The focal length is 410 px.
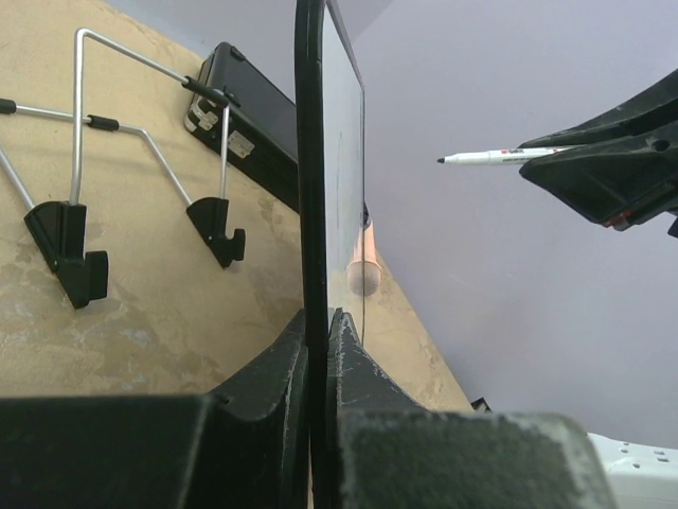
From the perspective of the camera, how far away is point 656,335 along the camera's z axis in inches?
23.77

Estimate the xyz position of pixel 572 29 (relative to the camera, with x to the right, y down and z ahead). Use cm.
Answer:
(35.9, -36.2, 64.7)

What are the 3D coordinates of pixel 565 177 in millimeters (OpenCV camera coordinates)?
(146, -53, 272)

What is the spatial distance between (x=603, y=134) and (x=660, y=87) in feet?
0.151

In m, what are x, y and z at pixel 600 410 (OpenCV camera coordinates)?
(0.398, 0.239, 0.640)

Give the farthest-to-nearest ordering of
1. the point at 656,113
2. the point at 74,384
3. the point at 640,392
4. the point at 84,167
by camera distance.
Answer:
the point at 640,392 > the point at 84,167 > the point at 656,113 > the point at 74,384

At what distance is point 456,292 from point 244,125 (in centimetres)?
46.1

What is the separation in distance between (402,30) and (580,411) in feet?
2.430

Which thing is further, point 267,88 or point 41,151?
point 267,88

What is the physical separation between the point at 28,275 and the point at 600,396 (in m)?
0.738

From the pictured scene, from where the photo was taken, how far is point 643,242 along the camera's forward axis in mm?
609

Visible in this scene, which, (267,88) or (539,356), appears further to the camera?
(539,356)

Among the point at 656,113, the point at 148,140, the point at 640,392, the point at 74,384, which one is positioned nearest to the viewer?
the point at 74,384

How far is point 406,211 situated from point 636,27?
443mm

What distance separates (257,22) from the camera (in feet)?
2.241

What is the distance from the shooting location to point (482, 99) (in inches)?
28.09

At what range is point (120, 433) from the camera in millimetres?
40

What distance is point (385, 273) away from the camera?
2.463 feet

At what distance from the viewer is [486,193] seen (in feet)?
2.340

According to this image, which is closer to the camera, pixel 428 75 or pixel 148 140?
pixel 148 140

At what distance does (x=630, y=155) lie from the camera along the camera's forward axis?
254 millimetres

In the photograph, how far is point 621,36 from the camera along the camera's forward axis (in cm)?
61.6

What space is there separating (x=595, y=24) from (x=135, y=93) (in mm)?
670
